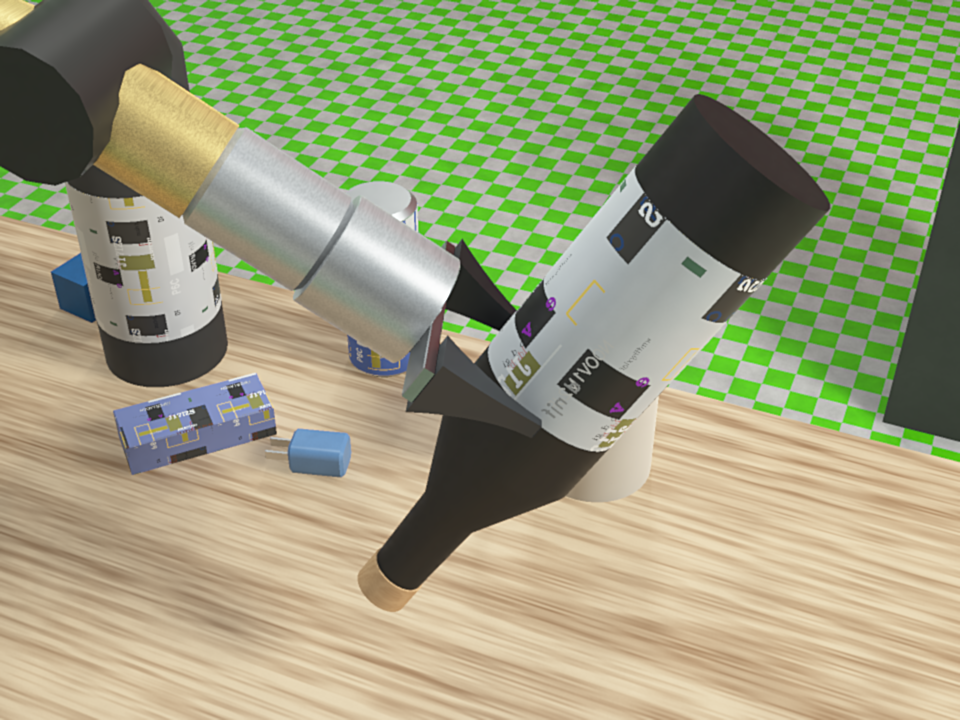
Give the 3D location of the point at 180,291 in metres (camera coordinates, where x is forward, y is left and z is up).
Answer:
(0.877, 0.202, 0.046)

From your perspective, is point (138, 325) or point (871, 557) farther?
point (138, 325)

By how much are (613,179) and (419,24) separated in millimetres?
890

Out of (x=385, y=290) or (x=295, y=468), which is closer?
(x=385, y=290)

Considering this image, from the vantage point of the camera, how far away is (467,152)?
283.4 cm

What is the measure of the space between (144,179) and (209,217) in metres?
0.03

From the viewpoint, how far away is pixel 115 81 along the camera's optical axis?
540 mm

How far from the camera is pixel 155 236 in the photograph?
33.20 inches

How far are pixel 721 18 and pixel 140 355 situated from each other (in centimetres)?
277.0

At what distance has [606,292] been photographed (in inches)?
22.10

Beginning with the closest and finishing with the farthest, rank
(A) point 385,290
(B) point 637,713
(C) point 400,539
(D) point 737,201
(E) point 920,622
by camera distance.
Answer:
(D) point 737,201 < (A) point 385,290 < (C) point 400,539 < (B) point 637,713 < (E) point 920,622

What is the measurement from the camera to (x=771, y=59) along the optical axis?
10.473ft

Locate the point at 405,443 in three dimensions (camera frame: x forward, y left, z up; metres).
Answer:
(0.872, 0.050, -0.056)

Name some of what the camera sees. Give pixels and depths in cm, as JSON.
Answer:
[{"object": "plug", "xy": [314, 452], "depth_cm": 83.3}]

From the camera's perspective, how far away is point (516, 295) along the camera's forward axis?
2.42 metres

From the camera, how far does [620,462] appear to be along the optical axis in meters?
0.81

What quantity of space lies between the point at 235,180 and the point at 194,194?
1.9 centimetres

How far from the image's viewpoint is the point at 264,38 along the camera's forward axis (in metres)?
3.29
